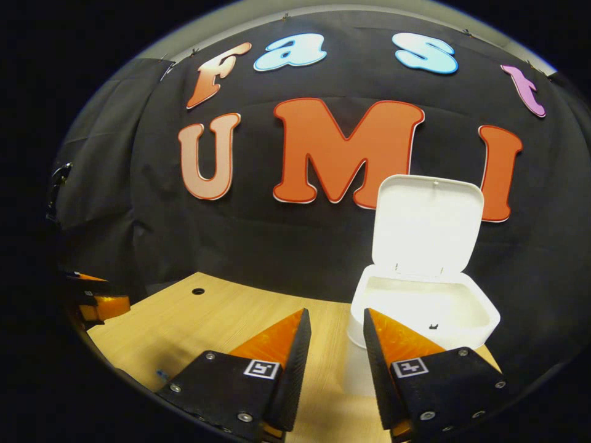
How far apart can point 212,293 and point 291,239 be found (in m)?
0.384

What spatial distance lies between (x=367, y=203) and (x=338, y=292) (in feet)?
1.062

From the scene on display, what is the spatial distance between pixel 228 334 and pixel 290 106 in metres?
0.663

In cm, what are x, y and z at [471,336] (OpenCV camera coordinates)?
(17.3, 13.7, 10.4)

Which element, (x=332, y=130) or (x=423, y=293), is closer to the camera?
(x=423, y=293)

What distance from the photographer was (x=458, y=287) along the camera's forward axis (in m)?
0.235

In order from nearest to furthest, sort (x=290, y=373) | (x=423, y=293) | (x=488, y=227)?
(x=290, y=373)
(x=423, y=293)
(x=488, y=227)

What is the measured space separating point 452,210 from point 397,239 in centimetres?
11.2

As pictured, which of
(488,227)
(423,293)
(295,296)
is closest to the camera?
(423,293)

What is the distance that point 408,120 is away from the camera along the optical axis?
0.317m

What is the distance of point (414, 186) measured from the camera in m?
0.260

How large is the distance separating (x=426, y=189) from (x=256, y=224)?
438mm

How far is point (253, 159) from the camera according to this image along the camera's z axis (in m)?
0.478

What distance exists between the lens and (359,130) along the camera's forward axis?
0.364 m

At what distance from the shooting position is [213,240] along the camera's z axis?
2.129 ft

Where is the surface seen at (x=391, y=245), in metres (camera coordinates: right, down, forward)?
(0.163, 0.047, 0.303)

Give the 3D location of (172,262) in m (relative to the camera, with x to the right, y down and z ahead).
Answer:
(-0.583, 0.201, 0.762)

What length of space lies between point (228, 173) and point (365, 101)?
1.342 feet

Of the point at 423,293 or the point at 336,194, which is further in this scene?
the point at 336,194

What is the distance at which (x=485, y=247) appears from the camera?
335 millimetres

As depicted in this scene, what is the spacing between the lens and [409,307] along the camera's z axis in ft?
0.960

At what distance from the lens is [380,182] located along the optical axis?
0.389 metres

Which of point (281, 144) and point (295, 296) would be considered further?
point (295, 296)
